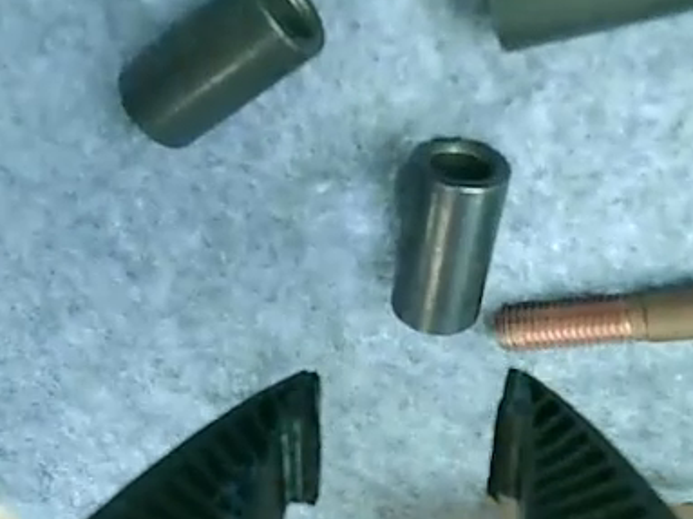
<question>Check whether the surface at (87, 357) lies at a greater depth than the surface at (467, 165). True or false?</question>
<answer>true</answer>
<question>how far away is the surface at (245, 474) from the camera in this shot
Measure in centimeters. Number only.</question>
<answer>10.3</answer>
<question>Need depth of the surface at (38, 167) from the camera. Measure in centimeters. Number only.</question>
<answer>17.1</answer>
